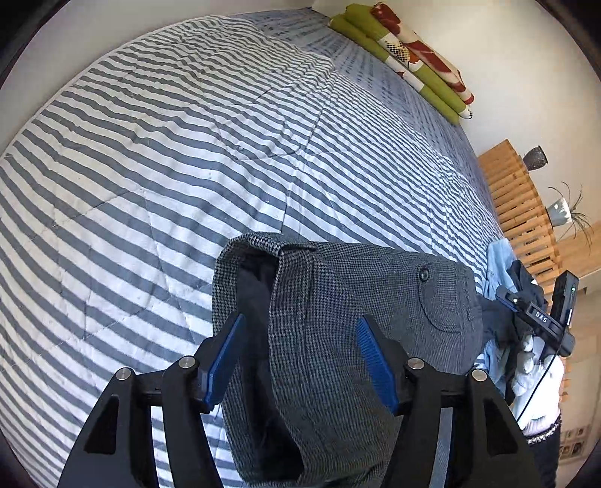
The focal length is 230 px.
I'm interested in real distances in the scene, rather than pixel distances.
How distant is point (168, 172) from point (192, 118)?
106 millimetres

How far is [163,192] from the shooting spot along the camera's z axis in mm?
233

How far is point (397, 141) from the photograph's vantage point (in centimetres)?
51.4

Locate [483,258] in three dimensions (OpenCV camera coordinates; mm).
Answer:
(565, 9, 560)

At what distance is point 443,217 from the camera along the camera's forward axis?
0.49 metres

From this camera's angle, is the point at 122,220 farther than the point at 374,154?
No

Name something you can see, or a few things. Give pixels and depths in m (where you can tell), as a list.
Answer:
- striped bed (169, 169): 0.242 m
- grey checked pants (349, 338)

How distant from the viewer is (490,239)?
646 millimetres

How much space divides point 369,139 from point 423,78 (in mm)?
948

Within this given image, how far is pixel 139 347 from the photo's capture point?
179 millimetres

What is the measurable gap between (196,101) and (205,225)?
224mm

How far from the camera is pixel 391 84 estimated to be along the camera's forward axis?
0.74 m

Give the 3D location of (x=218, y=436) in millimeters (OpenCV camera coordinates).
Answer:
(-92, 198, 182)

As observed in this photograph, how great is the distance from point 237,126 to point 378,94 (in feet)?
1.90

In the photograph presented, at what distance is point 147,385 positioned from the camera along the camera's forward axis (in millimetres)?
60

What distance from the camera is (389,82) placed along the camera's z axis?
2.416 ft

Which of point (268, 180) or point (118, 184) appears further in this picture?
point (268, 180)

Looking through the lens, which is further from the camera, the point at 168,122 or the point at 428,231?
the point at 428,231
